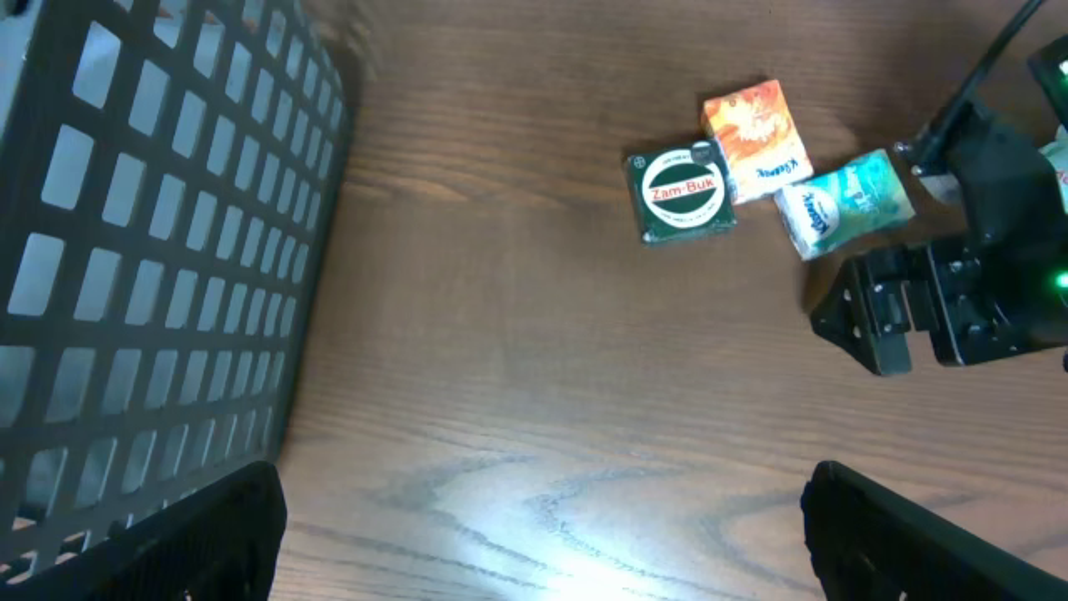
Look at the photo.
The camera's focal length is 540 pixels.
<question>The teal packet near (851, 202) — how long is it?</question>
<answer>Roughly 7.7 cm.</answer>
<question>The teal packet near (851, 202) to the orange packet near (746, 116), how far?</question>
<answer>Roughly 9.0 cm.</answer>
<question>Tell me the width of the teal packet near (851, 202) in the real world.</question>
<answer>Roughly 4.4 cm.</answer>
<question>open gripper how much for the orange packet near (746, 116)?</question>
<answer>Roughly 4.9 cm.</answer>
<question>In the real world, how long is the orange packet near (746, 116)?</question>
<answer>Roughly 7.4 cm.</answer>
